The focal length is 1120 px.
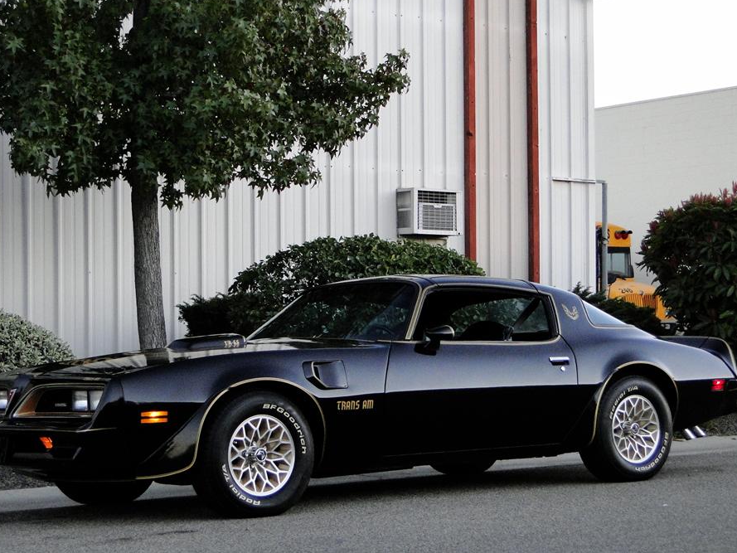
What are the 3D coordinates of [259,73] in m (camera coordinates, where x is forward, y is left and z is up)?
(10.17, 0.99, 1.85)

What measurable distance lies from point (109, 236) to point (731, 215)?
711 centimetres

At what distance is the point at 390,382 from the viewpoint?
6856 millimetres

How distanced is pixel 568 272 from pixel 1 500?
11.8 meters

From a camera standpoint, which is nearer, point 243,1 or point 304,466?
point 304,466

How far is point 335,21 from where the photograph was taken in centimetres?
1126

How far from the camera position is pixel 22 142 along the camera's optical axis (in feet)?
30.3

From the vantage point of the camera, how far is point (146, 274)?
11.4 meters

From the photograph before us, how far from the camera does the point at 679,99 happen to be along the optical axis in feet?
119

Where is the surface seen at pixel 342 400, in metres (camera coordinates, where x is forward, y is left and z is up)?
(6.65, 0.15, -0.74)

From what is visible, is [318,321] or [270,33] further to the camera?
[270,33]

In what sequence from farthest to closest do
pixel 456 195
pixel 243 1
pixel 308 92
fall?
pixel 456 195 > pixel 308 92 > pixel 243 1

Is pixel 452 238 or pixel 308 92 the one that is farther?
pixel 452 238

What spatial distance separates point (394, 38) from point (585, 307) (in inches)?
332

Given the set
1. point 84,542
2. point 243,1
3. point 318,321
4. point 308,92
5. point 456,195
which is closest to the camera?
point 84,542

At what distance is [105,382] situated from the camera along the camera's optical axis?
6.09 meters

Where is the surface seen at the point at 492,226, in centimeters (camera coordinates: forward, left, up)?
(1679, -186, 74)

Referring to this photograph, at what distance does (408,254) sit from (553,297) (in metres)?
3.32

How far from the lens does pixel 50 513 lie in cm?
685

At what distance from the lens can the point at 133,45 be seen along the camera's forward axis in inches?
396

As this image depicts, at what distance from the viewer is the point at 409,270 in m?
11.0

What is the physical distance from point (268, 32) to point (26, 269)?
4.42 m

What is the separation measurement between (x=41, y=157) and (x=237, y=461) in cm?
412
